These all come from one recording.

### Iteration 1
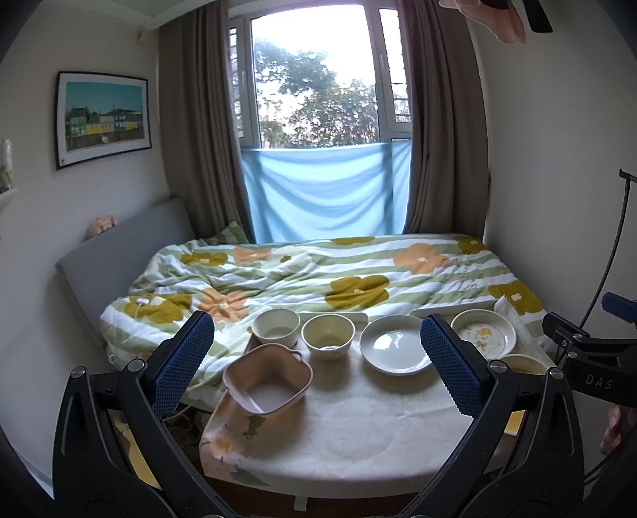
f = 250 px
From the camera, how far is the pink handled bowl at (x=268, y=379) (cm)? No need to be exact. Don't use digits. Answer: Forty-six centimetres
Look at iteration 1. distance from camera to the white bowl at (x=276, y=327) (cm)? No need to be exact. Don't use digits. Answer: Sixty centimetres
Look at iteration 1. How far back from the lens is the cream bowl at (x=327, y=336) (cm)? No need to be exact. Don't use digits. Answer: Fifty-five centimetres

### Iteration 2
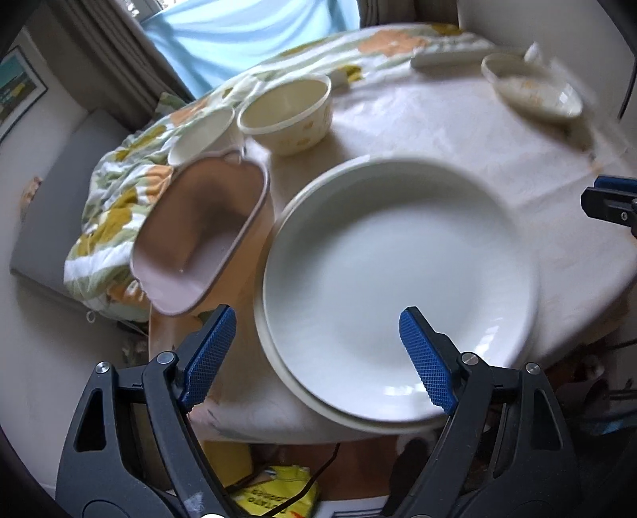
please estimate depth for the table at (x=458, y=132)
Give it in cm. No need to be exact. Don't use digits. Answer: Twenty-three centimetres
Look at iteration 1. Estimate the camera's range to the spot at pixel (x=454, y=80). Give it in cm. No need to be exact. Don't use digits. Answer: One hundred two centimetres
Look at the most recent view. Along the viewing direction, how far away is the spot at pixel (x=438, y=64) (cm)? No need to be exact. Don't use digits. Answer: Twenty-eight centimetres

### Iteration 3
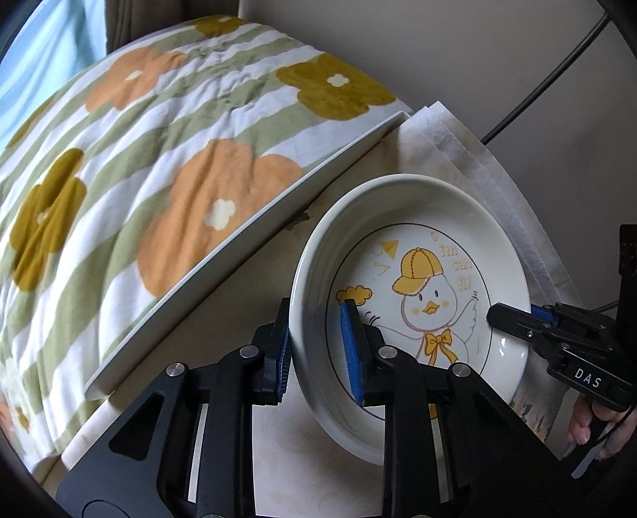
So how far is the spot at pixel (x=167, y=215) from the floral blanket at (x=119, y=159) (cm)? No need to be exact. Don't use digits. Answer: Seventeen centimetres
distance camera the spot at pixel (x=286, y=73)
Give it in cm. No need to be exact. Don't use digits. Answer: Fifty centimetres
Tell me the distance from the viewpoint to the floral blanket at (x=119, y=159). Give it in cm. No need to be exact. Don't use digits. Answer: Thirty-two centimetres

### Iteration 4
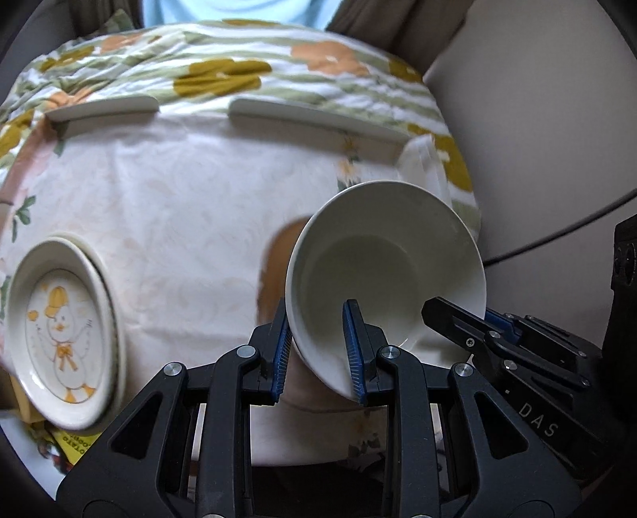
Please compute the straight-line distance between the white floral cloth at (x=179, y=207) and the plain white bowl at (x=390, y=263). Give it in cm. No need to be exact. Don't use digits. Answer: Twenty-three centimetres
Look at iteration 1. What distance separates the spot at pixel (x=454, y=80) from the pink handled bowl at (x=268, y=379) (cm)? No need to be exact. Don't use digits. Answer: One hundred sixty-four centimetres
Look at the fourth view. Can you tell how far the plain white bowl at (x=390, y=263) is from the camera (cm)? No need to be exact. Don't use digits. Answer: Sixteen centimetres
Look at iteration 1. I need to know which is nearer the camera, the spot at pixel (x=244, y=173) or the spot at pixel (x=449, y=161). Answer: The spot at pixel (x=449, y=161)
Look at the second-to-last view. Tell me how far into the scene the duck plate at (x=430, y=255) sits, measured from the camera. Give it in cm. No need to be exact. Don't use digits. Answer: Fifteen centimetres
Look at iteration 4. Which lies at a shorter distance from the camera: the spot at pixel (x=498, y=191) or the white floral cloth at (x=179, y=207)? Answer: The white floral cloth at (x=179, y=207)
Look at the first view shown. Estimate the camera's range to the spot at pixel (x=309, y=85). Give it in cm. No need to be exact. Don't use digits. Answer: One hundred forty-three centimetres
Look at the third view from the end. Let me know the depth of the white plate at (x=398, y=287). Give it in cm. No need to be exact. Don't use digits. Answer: Seventeen centimetres
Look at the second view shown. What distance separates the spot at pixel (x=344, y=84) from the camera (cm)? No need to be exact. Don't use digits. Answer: Thirty-one centimetres
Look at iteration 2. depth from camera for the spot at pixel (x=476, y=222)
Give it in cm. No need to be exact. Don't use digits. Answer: Sixteen centimetres
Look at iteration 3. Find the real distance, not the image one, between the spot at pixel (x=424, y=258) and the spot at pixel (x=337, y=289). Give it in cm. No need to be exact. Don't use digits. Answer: Six centimetres
